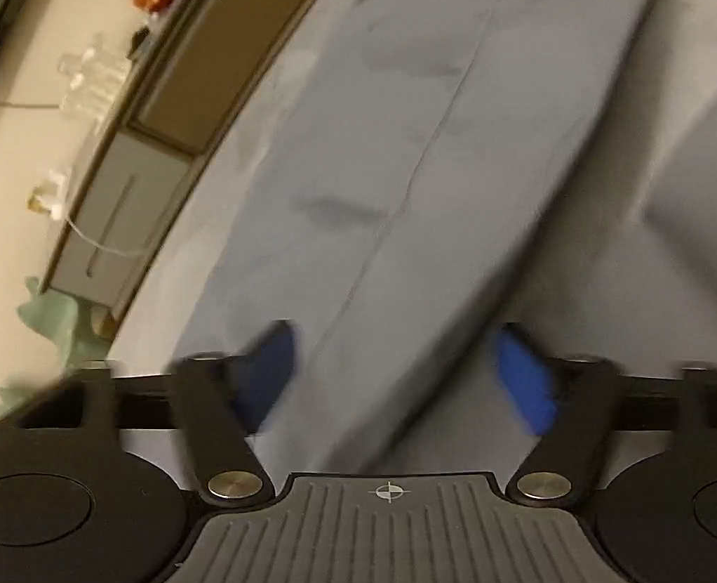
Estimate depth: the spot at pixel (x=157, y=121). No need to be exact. 127 centimetres
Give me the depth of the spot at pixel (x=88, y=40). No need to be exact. 135 centimetres
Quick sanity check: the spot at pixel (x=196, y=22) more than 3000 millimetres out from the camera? no
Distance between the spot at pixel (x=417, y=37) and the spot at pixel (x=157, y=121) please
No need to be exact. 121 centimetres
